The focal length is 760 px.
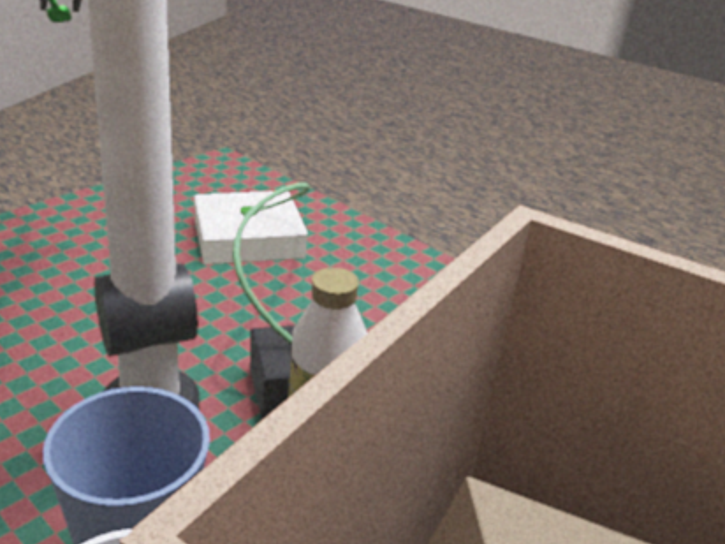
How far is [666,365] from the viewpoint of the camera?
42.4cm

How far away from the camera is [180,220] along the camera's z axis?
848 mm

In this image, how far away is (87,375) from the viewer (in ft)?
1.995

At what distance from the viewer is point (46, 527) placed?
0.480 m

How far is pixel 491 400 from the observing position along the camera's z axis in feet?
1.636

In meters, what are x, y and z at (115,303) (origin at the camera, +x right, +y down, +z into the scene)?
(-0.159, 0.021, 0.476)

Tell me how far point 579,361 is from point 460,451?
93 mm

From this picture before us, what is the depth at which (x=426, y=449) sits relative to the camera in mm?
419

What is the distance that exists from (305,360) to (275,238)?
29.6cm

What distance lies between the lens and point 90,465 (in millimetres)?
447

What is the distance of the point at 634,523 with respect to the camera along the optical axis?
47.7 cm

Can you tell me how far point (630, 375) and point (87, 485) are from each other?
32.2cm

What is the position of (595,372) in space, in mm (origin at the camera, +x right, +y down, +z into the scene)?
(132, 57, 449)

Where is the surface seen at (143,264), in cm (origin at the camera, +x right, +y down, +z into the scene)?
(-13.8, -0.4, 46.8)

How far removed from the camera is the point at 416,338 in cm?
34.3
